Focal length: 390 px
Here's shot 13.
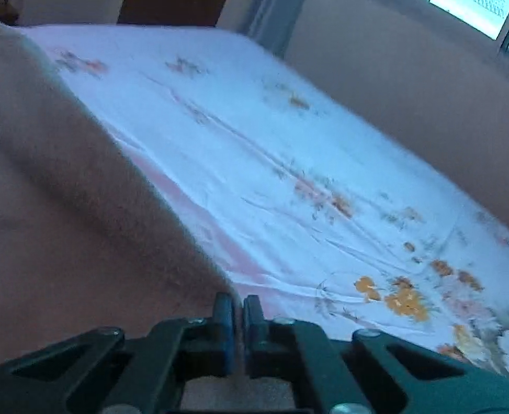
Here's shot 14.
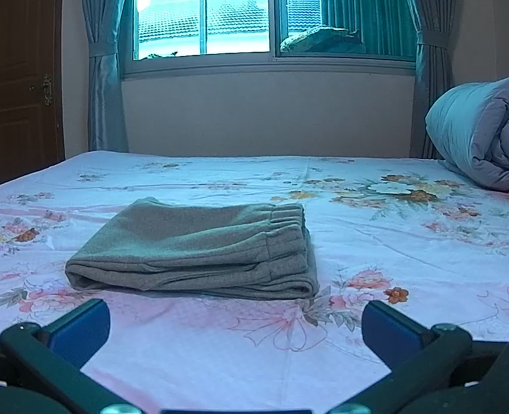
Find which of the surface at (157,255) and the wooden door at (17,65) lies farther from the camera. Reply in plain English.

The farther one is the wooden door at (17,65).

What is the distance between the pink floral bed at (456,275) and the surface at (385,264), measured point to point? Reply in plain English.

approx 0.3 feet

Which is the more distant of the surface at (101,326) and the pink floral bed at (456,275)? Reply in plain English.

Looks like the pink floral bed at (456,275).

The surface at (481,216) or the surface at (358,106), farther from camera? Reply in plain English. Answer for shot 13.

The surface at (358,106) is deeper.

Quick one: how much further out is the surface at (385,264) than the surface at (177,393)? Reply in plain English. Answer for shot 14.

Depth difference is 0.7 feet.

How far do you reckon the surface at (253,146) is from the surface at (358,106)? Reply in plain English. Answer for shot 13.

Close to 3.4 feet.

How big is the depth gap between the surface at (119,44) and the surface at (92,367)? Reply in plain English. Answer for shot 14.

Close to 5.3 feet.

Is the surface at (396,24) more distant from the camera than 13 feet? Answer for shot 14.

No.

